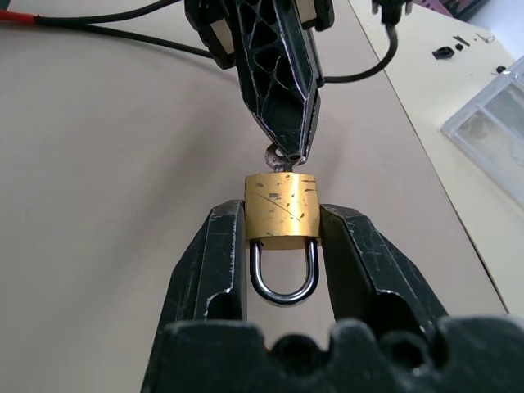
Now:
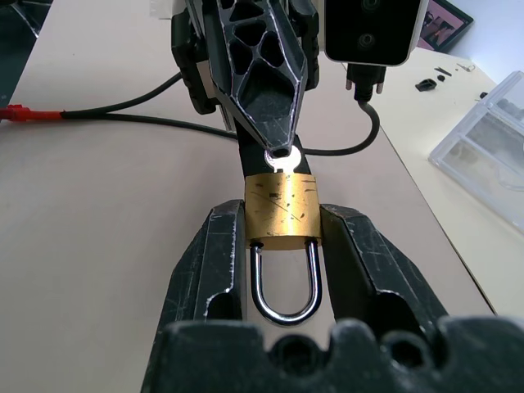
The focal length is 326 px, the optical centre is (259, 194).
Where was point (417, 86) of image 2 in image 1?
[434, 53]
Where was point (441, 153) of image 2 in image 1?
[455, 124]
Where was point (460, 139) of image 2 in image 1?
[477, 110]
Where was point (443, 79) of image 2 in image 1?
[461, 48]
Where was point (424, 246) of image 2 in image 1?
[430, 216]
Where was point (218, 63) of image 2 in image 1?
moved
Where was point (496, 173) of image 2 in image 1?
[509, 148]
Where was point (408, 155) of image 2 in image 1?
[420, 124]
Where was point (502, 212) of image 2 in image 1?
[509, 188]
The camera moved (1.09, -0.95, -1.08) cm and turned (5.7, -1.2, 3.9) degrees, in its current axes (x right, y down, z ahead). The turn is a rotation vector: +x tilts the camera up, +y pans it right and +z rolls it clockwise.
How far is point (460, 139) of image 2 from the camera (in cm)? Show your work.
In image 1: (477, 110)
Lens distortion: small
Corrected for the turn = (477, 110) rotated by (-5.7, 1.2, -3.9) degrees = (477, 128)
Shift in x = 477 - 460 = 17 px
Pixels from centre = 477 - 259 = 218 px
Depth = (focal length * move right - pixels from centre * move ahead) / shift = (326 * 1.09 - 218 * (-1.08)) / 17 = (355.34 - (-235.44)) / 17 = 590.78 / 17 = 34.8 cm
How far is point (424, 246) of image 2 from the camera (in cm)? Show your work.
In image 1: (430, 216)
Lens distortion: small
Corrected for the turn = (430, 216) rotated by (-5.7, 1.2, -3.9) degrees = (443, 237)
Shift in x = 443 - 424 = 19 px
Pixels from centre = 443 - 259 = 184 px
Depth = (focal length * move right - pixels from centre * move ahead) / shift = (326 * 1.09 - 184 * (-1.08)) / 19 = (355.34 - (-198.72)) / 19 = 554.06 / 19 = 29.2 cm
